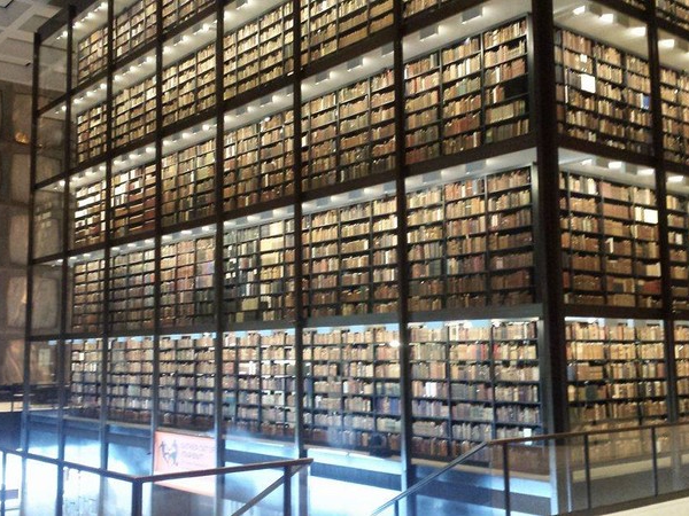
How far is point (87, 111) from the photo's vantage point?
14941mm

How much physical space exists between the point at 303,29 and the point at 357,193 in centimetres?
228

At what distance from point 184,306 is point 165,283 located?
2.56 ft

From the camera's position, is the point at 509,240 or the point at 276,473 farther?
the point at 509,240

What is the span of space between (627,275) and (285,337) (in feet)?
13.6

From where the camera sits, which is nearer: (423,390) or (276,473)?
(276,473)

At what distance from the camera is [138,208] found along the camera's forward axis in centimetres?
1296

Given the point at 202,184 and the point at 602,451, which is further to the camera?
the point at 202,184

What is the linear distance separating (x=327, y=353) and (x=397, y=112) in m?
2.95

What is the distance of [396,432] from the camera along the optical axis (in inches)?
339

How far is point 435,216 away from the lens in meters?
8.48

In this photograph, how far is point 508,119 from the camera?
7.60m

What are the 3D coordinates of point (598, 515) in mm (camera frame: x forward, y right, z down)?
(5391, 1643, 1669)

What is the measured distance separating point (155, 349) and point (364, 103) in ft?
16.5

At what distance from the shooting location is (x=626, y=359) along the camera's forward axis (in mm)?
8179

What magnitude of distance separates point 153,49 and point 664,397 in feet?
28.3

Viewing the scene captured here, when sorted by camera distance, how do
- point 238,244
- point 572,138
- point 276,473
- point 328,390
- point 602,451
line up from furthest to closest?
point 238,244 > point 328,390 > point 572,138 > point 602,451 > point 276,473

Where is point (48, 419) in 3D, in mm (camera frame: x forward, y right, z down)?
(14349, -5281, 2885)

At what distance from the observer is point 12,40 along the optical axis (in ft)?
56.2

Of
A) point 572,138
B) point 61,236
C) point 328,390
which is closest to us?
point 572,138

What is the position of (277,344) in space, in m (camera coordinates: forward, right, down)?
(10.32, -0.85, 1.10)

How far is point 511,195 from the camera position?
7742mm

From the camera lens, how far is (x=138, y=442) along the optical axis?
12269 mm
